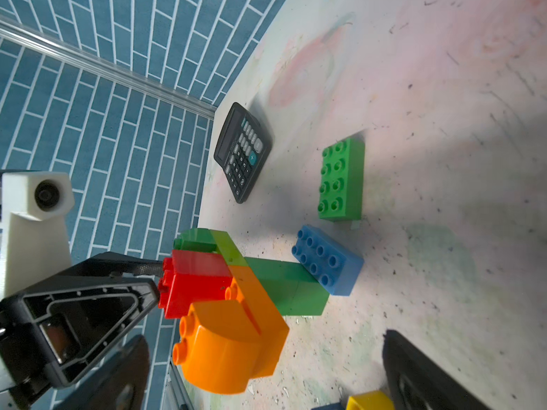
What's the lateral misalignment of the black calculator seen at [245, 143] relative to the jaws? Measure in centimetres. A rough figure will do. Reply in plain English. The off-center distance of the black calculator seen at [245, 143] from the gripper centerline is 3cm to the left.
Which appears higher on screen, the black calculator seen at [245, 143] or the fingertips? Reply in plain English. The black calculator seen at [245, 143] is higher in the image.
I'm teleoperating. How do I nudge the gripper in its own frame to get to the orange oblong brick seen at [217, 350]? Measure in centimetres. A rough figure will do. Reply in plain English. The hand-frame displacement from the fingertips to the orange oblong brick seen at [217, 350] is 2cm to the left, 2cm down and 1cm forward.
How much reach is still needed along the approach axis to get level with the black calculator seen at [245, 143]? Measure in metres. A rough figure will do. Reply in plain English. For the fingertips to be even with the black calculator seen at [245, 143], the arm must advance 0.36m.
